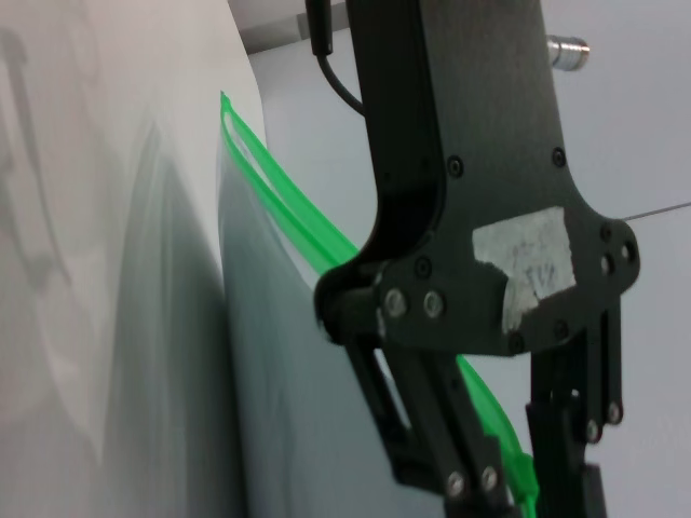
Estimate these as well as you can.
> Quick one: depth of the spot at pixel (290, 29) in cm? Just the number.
75.6
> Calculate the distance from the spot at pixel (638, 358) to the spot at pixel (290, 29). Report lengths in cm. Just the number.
51.6
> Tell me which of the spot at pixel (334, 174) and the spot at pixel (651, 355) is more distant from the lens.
spot at pixel (334, 174)
